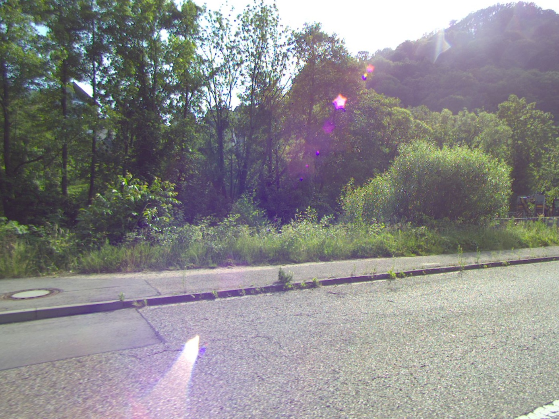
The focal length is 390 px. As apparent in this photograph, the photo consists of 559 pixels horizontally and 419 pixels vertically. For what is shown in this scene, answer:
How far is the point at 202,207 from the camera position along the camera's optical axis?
2263 centimetres

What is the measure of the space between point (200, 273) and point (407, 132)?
29.2m

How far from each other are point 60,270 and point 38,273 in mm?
370

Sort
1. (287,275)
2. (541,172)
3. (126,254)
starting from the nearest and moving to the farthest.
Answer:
1. (287,275)
2. (126,254)
3. (541,172)

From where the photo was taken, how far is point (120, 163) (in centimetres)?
1969

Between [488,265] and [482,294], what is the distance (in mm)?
3445

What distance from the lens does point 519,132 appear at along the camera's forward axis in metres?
44.4

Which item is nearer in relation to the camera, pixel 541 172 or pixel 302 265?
pixel 302 265

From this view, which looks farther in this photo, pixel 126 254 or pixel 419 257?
pixel 419 257

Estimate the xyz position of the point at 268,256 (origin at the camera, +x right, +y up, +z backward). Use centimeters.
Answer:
(-25, -103, -893)

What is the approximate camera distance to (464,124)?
107ft

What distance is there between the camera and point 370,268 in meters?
7.84

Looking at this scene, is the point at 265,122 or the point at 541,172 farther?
the point at 541,172

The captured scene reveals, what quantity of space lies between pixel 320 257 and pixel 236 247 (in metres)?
1.99

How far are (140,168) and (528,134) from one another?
44398mm

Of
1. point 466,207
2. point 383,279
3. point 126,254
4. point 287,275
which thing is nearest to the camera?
point 287,275

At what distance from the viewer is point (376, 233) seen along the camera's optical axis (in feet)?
37.3

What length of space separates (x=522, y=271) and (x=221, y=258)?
6644 mm

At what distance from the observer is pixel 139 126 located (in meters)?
18.0

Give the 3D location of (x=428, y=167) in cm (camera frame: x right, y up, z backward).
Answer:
(608, 163, -1583)

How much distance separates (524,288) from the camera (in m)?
7.00

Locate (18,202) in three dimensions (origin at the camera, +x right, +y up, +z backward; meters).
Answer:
(-10.12, 0.25, -15.27)

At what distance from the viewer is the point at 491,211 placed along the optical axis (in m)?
15.8
